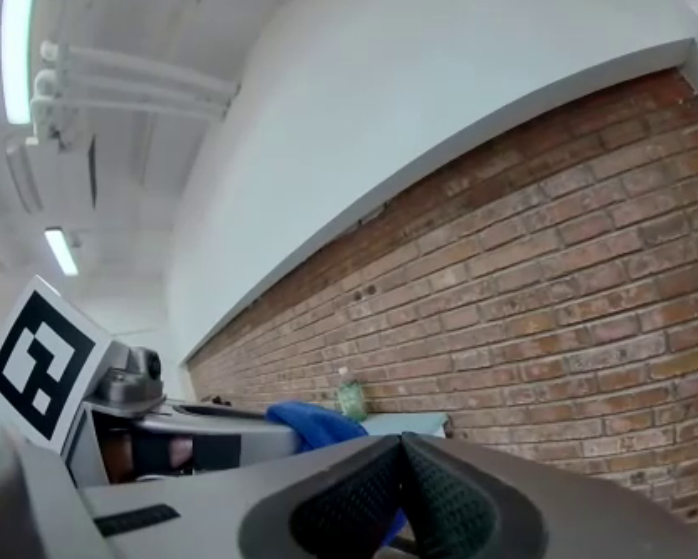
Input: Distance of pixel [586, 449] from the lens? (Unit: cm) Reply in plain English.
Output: 37.5cm.
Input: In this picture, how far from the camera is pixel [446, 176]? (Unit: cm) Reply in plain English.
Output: Estimated at 67.5cm.
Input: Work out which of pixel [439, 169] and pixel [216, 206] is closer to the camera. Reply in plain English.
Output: Pixel [439, 169] is nearer.
